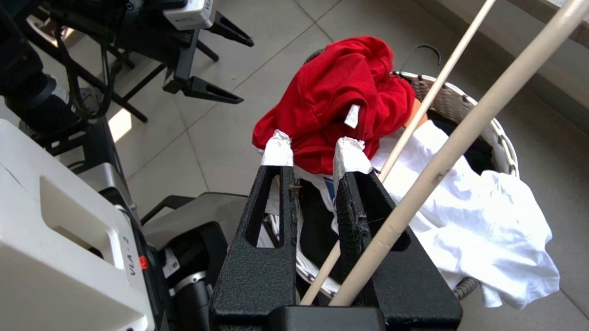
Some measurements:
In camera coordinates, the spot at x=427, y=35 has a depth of 35.5 inches.
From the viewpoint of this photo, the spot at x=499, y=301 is 14.6 inches away.
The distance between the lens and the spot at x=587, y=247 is 24.6 inches.
